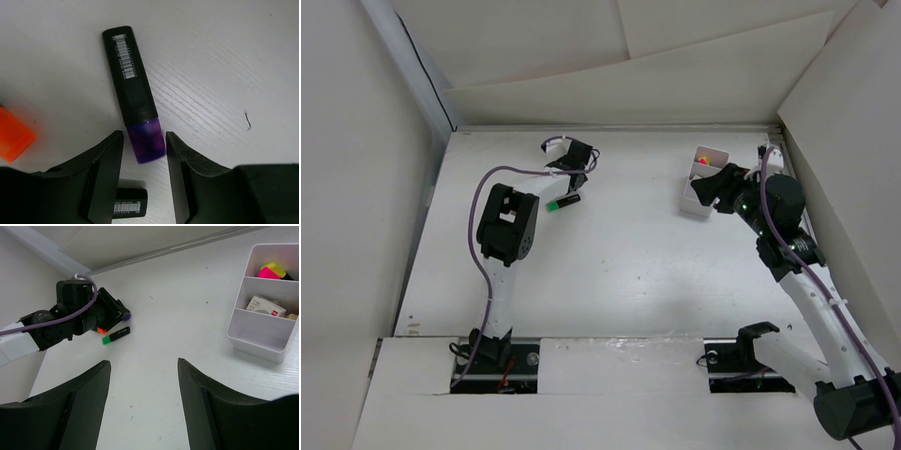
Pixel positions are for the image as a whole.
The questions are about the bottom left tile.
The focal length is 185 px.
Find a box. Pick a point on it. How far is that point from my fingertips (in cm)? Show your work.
Where the fingertips would meet: at (143, 362), depth: about 14.9 cm
Box: at (261, 340), depth: about 36.1 cm
Forward = object depth - fingertip depth = 36.1 - 14.9 = 21.2 cm
Right of the fingertips: about 22.5 cm
Down from the fingertips: about -1.7 cm
Distance = sqrt(forward^2 + right^2 + down^2) = sqrt(21.2^2 + 22.5^2 + (-1.7)^2) = 31.0 cm
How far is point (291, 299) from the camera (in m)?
0.30
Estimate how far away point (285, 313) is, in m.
0.34
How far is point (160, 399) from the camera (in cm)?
43.7
